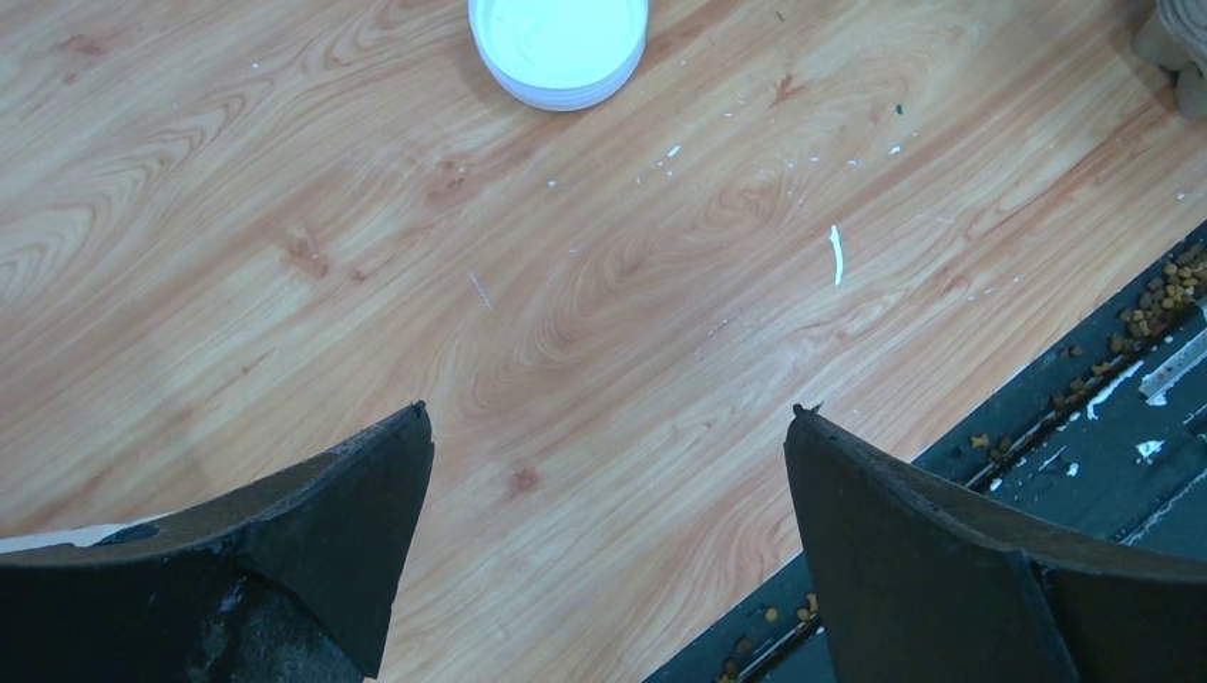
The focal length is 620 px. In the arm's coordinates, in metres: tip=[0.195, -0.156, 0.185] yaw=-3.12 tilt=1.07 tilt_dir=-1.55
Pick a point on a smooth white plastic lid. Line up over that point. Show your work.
Smooth white plastic lid: pixel (560, 46)
Where the gripper would land: (612, 441)
Gap right in the picture ≈ -0.029 m
Gap up in the picture ≈ 0.205 m
Picture right, in the arm's axes = (cos(yaw), sin(yaw)) = (cos(-3.12), sin(-3.12)) = (-1.000, -0.022)
Picture up, in the arm's axes = (-sin(yaw), cos(yaw)) = (0.022, -1.000)
Move = gap right × picture right + gap up × picture up = -0.029 × (-1.000, -0.022) + 0.205 × (0.022, -1.000) = (0.034, -0.204) m
Target = tip + move = (0.195, -0.156) + (0.034, -0.204) = (0.229, -0.360) m
Distance to move = √(0.034² + (-0.204)²) = 0.207 m
Lined up to begin with (within 0.02 m)? 0.207 ≥ 0.02, so no
